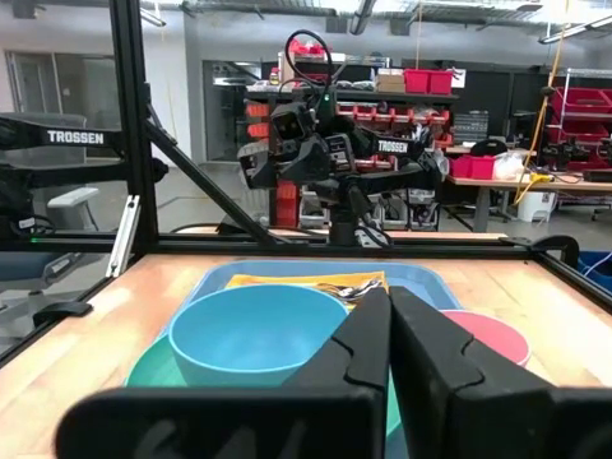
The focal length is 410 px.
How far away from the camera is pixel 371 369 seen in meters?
0.06

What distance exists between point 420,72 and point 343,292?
189.6 centimetres

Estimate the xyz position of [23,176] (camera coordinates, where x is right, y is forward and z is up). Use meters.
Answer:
(-0.494, 0.771, 0.093)

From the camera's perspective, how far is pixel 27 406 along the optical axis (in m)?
0.39

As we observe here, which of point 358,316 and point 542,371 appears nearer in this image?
point 358,316

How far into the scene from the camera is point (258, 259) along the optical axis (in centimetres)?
74.6

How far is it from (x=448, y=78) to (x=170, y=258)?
1910 millimetres

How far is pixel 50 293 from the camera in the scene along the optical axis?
2.19 metres

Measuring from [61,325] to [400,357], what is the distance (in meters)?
0.55

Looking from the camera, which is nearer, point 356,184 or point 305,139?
point 305,139

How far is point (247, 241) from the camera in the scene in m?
0.80

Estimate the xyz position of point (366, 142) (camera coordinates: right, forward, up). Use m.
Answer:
(0.110, 0.734, 0.156)

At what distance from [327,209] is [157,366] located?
0.45m

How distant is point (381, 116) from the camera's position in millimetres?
2216

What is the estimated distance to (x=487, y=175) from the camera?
2.27 meters

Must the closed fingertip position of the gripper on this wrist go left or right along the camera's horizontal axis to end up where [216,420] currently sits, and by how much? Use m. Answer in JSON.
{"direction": "left", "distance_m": 0.028}

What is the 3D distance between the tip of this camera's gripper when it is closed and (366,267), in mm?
585

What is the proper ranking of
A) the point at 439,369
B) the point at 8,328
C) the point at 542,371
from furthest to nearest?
the point at 8,328, the point at 542,371, the point at 439,369

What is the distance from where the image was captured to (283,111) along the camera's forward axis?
2.041ft

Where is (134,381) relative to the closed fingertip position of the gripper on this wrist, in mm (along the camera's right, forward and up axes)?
(-169, 264, -113)

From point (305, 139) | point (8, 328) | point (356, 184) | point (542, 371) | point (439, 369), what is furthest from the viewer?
point (8, 328)

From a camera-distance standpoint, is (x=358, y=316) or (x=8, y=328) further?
(x=8, y=328)

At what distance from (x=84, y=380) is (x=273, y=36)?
5131 millimetres

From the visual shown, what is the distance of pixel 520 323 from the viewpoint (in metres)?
0.52

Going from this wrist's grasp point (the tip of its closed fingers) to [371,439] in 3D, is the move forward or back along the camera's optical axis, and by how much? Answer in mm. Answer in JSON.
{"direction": "back", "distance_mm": 71}

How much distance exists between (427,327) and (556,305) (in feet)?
1.97

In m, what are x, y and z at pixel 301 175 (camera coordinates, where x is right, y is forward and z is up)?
(-0.005, 0.596, 0.077)
